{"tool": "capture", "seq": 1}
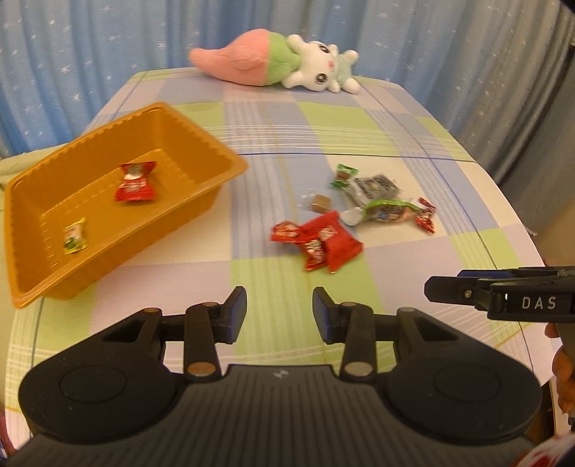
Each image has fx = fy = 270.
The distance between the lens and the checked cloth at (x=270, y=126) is 43.5 centimetres.
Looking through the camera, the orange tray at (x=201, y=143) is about 29.5 centimetres away.
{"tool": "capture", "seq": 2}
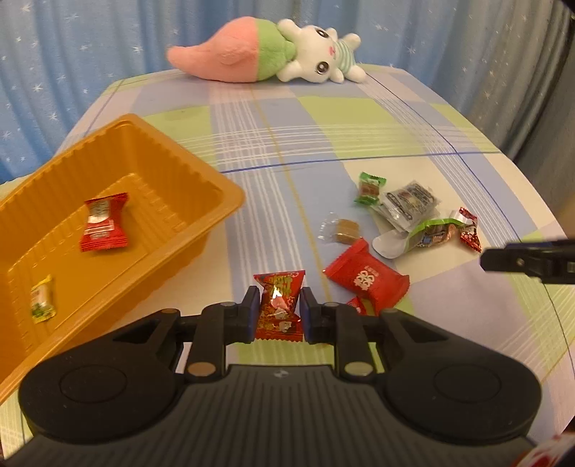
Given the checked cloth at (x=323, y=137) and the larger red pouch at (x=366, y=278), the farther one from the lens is the checked cloth.
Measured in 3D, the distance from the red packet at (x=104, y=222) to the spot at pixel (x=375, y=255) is 25.3 centimetres.
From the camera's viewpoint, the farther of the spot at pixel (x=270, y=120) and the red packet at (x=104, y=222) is the spot at pixel (x=270, y=120).
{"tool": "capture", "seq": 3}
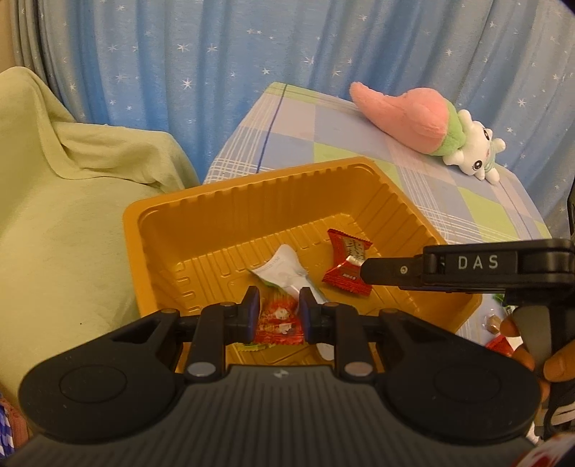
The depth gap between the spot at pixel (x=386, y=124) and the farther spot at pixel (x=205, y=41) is 9.0 centimetres.
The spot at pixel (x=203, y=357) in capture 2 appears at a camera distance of 6.5 centimetres.
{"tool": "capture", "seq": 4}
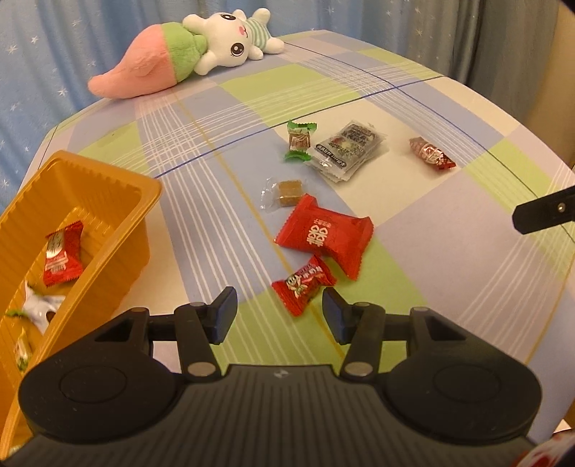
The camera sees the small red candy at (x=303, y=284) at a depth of 16.8 centimetres.
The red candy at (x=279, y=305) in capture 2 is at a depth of 14.4 centimetres.
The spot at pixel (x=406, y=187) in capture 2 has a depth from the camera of 26.6 centimetres.
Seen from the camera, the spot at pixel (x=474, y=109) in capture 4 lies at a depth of 31.4 centimetres.
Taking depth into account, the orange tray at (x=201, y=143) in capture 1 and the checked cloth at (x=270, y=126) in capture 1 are 17.4 centimetres apart.
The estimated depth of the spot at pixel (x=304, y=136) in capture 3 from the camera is 43.3 centimetres.
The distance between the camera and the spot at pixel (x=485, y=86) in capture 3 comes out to 53.8 centimetres.
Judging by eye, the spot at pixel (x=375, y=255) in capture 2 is 23.8 centimetres from the camera.
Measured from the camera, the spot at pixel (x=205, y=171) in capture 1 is 30.8 centimetres away.
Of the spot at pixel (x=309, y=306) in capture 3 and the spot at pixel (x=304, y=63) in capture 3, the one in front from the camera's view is the spot at pixel (x=309, y=306) in capture 3.
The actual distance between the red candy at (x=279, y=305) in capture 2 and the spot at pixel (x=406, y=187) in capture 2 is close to 20.3 centimetres.
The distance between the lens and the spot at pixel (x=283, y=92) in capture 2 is 43.3 centimetres.
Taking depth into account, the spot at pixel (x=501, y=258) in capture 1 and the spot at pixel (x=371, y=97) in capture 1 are 47.7 centimetres apart.
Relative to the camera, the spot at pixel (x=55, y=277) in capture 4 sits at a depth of 17.9 centimetres.
